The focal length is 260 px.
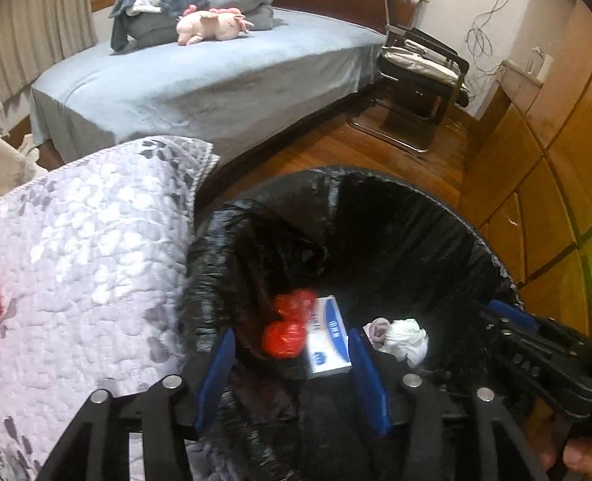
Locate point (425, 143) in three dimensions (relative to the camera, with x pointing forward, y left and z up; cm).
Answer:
(133.4, -76.1, 58.7)

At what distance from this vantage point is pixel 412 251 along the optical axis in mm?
306

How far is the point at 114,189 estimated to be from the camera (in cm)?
24.4

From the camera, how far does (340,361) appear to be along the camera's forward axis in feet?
0.952

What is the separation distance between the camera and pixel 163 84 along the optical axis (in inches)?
19.36

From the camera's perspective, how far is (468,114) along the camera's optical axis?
158.9 centimetres

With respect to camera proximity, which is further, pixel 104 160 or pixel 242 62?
pixel 242 62

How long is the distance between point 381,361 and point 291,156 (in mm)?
1079

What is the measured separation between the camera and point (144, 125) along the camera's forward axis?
0.458 m

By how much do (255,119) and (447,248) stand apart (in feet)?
2.377

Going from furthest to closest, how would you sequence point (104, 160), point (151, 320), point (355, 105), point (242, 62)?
1. point (355, 105)
2. point (242, 62)
3. point (104, 160)
4. point (151, 320)

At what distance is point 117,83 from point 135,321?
733mm

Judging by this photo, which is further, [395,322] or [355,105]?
[355,105]

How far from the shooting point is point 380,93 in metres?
1.618

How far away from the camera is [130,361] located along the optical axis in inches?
6.08

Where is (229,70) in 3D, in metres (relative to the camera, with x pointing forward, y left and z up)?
(0.603, 0.183, 0.483)

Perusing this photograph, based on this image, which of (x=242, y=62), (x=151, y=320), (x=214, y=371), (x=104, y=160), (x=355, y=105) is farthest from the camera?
(x=355, y=105)

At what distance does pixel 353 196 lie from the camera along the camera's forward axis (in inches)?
10.94

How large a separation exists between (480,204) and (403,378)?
1.007 meters

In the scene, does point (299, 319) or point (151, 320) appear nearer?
point (151, 320)

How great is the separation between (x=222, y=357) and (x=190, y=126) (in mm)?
649

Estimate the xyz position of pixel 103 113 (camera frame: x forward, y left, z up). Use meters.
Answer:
(0.453, 0.464, 0.326)
